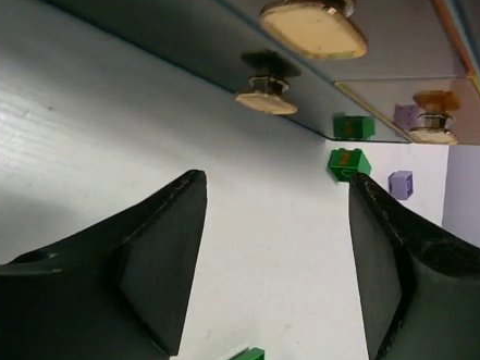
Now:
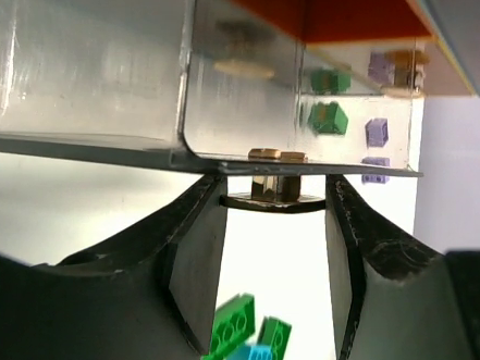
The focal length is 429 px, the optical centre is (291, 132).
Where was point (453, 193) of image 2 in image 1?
hidden
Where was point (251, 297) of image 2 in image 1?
[262, 352]
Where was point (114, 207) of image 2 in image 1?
hidden
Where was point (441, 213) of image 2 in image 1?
hidden
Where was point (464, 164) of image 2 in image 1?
out of view
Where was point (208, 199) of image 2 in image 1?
on the gripper
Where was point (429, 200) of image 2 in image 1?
hidden
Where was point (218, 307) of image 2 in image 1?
out of view
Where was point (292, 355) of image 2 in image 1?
out of view
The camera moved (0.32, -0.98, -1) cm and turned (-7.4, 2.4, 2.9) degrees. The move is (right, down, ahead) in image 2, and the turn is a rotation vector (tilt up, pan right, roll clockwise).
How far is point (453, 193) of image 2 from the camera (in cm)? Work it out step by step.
In image 1: hidden, so can't triangulate
Depth: about 89.9 cm
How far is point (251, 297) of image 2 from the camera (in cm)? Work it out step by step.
In image 1: (262, 352)
Lens distortion: small
Corrected for the turn = (262, 352) rotated by (7.4, -2.4, -2.9) degrees = (255, 288)
Shift in y = 288 - 297 = -9 px, too small to triangulate
Depth: about 33.1 cm
